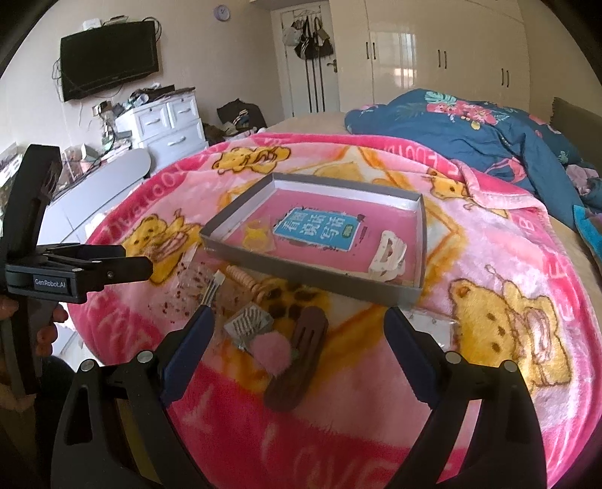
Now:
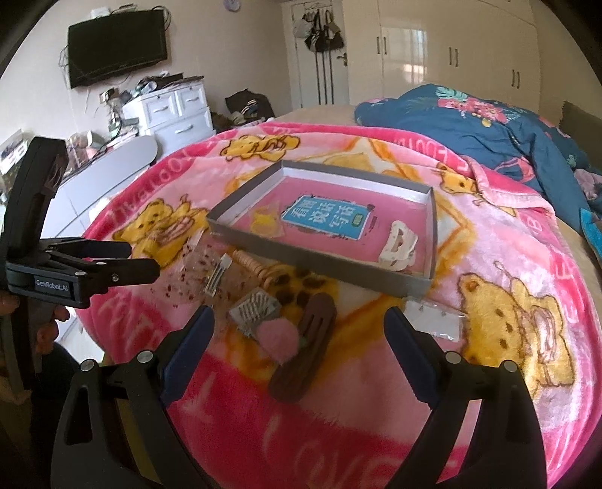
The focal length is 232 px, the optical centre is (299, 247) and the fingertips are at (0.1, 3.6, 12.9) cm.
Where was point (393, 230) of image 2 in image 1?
[383, 239]
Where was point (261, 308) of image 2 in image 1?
[255, 322]
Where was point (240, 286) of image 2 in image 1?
[234, 301]
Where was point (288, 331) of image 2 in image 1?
[281, 344]
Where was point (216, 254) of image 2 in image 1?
[210, 271]
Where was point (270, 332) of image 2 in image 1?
[264, 345]
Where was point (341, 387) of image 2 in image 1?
[334, 395]
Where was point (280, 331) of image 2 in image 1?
[273, 344]
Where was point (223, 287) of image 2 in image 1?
[217, 303]
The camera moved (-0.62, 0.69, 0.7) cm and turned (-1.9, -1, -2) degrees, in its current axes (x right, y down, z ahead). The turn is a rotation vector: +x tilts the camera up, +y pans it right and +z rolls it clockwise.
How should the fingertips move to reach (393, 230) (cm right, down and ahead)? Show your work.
Same point in image 1: (383, 239)
Lens distortion: small
Without the rotation = (383, 239) rotated by (1.9, 1, 2) degrees = (388, 234)
Parallax in x = 388 - 393 = -5 px, too small to triangulate
Depth by eye: about 27.7 cm
Right of the camera: about 12.0 cm
Down from the camera: about -2.2 cm
Offset = (right, down, depth) - fingertips = (12.0, -2.2, 27.7) - (0.1, 3.6, 12.9) = (11.9, -5.8, 14.8) cm
Between the fingers? no
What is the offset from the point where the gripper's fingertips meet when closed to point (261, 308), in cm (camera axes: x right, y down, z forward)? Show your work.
Same point in image 1: (255, 322)
Lens distortion: small
Without the rotation = (255, 322) rotated by (1.9, 1, 2) degrees = (257, 312)
Parallax in x = 257 - 261 = -4 px, too small to triangulate
Depth by eye: about 21.2 cm
Right of the camera: about -3.6 cm
Down from the camera: about 5.7 cm
Offset = (right, down, depth) - fingertips = (-3.6, 5.7, 21.2) - (0.1, 3.6, 12.9) = (-3.7, 2.1, 8.3) cm
Between the fingers? no
